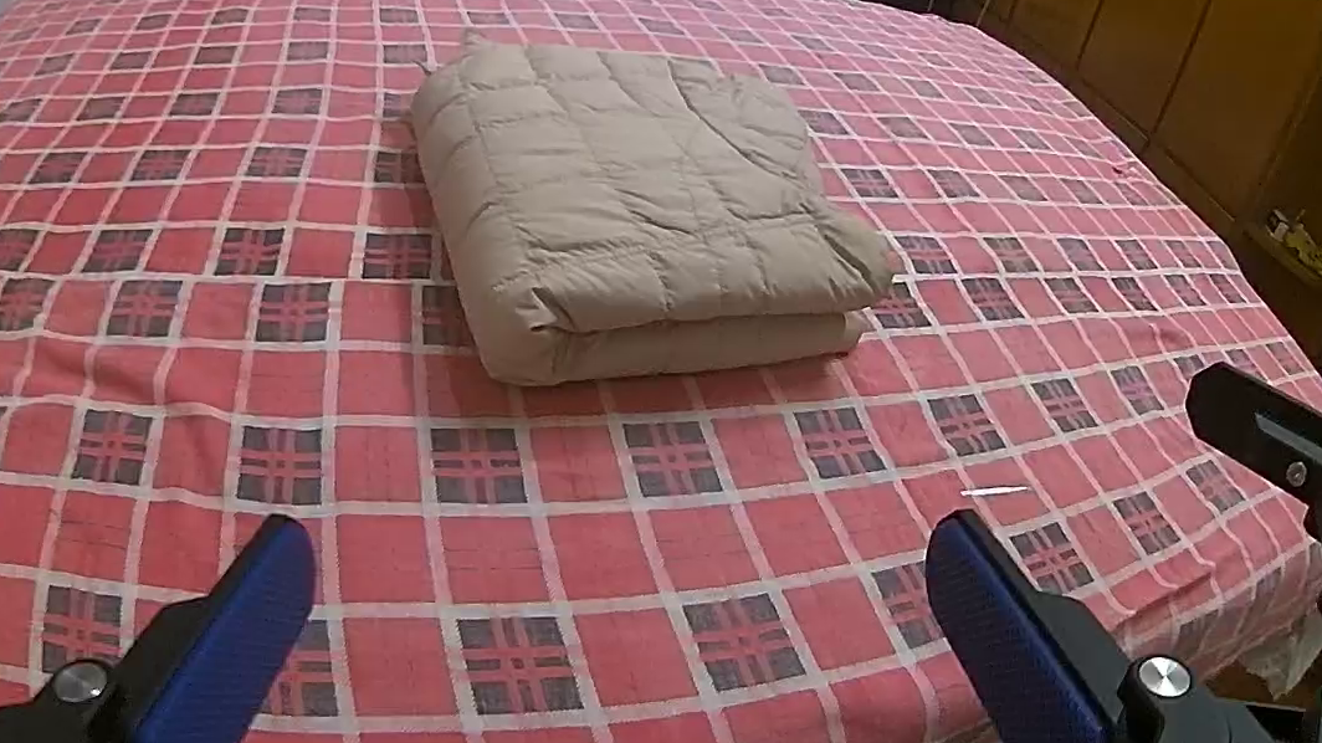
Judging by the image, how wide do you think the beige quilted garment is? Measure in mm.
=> approximately 231 mm
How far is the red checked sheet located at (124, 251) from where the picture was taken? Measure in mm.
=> approximately 416 mm
